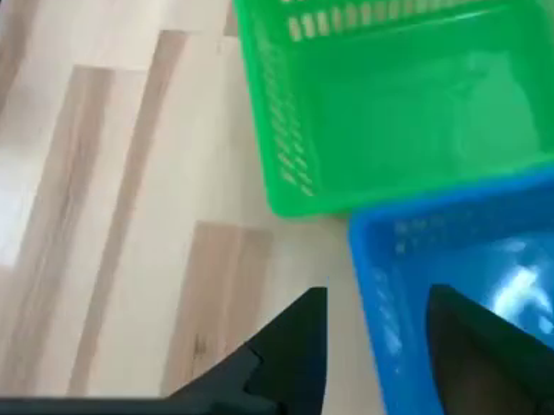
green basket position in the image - (458, 98)
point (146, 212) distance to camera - 25 cm
